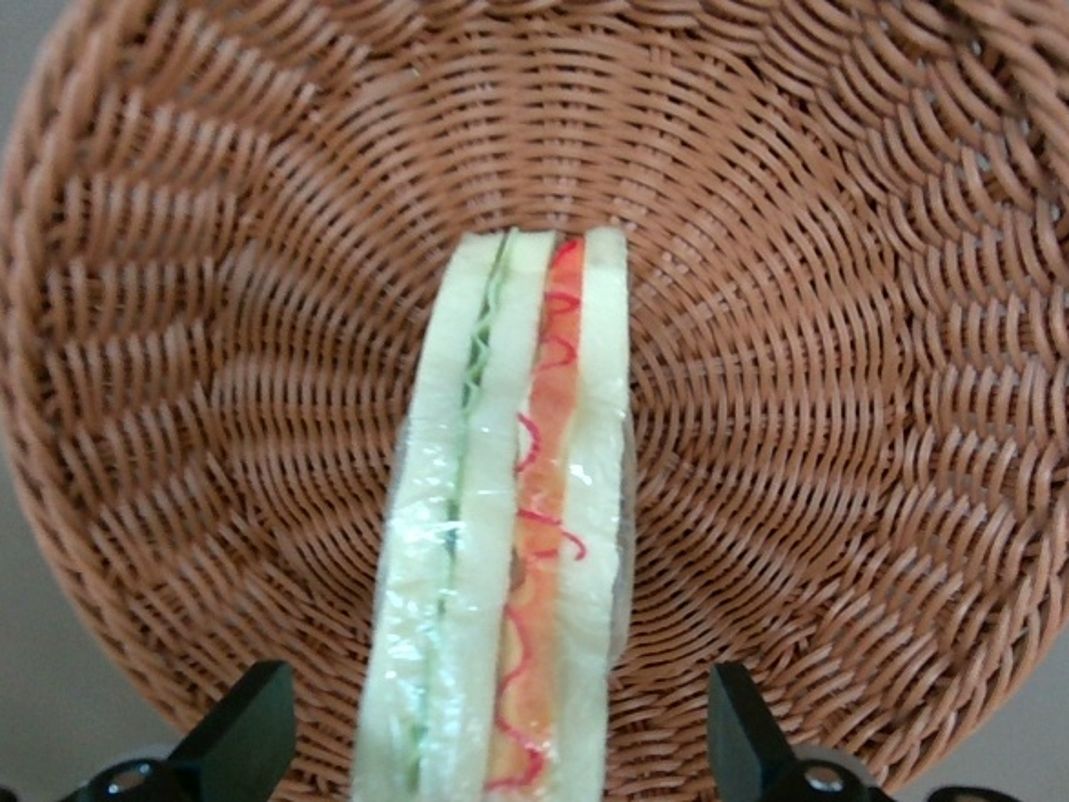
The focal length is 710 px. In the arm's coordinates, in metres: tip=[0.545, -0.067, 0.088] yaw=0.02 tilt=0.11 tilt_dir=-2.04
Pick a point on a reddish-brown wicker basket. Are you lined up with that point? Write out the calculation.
Reddish-brown wicker basket: pixel (871, 199)
Spot straight below the gripper: (506, 673)
Error right in the picture ≈ 0.100 m
Error up in the picture ≈ 0.108 m
Picture right, in the arm's axes = (cos(yaw), sin(yaw)) = (cos(0.02), sin(0.02)) = (1.000, 0.020)
Picture up, in the arm's axes = (-sin(yaw), cos(yaw)) = (-0.020, 1.000)
Move = error right × picture right + error up × picture up = 0.100 × (1.000, 0.020) + 0.108 × (-0.020, 1.000) = (0.098, 0.110) m
Target = tip + move = (0.545, -0.067) + (0.098, 0.110) = (0.643, 0.043) m
Length of the move = √(0.098² + 0.110²) = 0.147 m
Lined up (within 0.02 m)? 0.147 ≥ 0.02, so no
